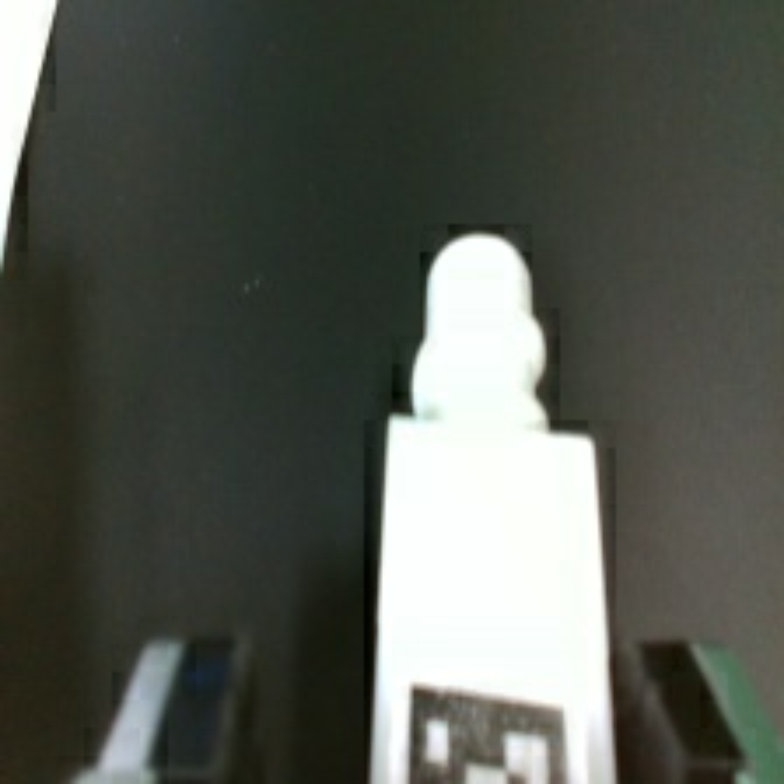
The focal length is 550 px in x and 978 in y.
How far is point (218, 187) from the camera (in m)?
0.14
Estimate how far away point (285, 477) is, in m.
0.11
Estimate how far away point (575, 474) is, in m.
0.08
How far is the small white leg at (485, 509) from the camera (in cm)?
7.6
